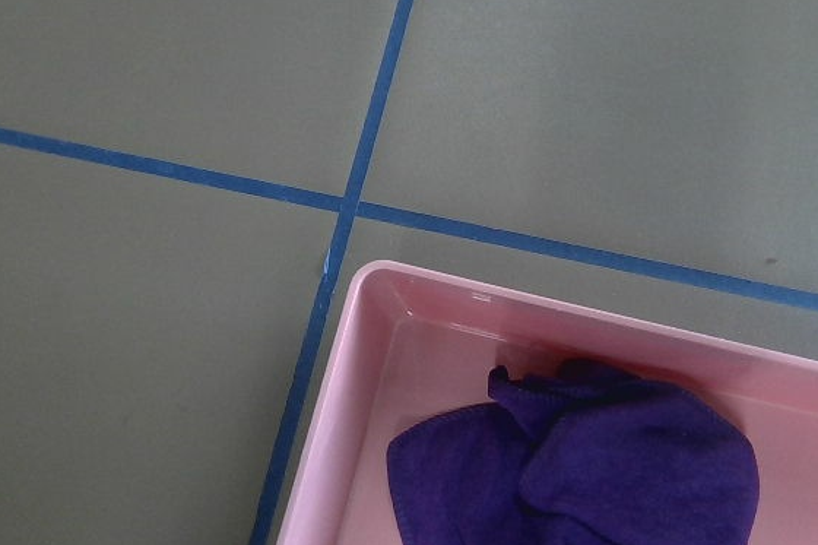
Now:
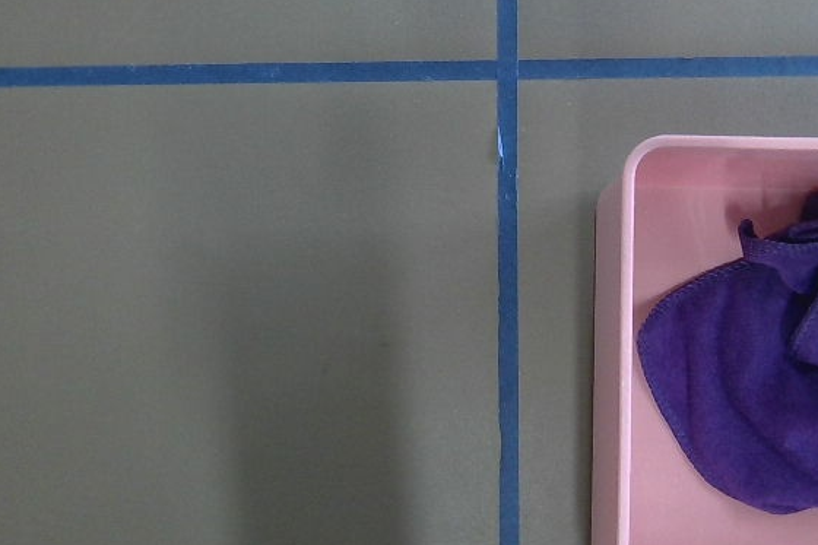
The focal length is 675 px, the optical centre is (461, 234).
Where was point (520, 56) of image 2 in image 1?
[362, 198]
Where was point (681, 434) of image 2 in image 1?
out of view
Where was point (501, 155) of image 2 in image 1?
[325, 272]
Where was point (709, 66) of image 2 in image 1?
[508, 238]
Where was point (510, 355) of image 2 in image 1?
[285, 444]
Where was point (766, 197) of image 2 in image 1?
[530, 354]
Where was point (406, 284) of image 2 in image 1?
[217, 361]
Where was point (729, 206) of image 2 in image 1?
[499, 355]
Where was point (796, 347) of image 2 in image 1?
[520, 486]
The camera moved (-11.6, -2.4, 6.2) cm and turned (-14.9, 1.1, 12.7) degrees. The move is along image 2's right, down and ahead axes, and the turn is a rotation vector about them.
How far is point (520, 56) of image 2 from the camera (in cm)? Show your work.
Match in image 1: (362, 198)
Lens distortion: small
Corrected for the turn = (362, 198) rotated by (14.9, -1.1, -12.7) degrees = (318, 42)
Parallax in x = 318 − 520 = -202 px
Pixels from centre = 318 − 461 = -143 px
Depth = (focal length × move right − pixels from centre × move ahead) / parallax = (675 × (-11.6) − (-143) × 6.2) / (-202) = (-7830 − (-886.6)) / (-202) = -6943.4 / (-202) = 34.4 cm
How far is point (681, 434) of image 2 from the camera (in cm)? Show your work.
Match in image 1: out of view, so can't triangulate
Depth by eye ≈ 33.1 cm
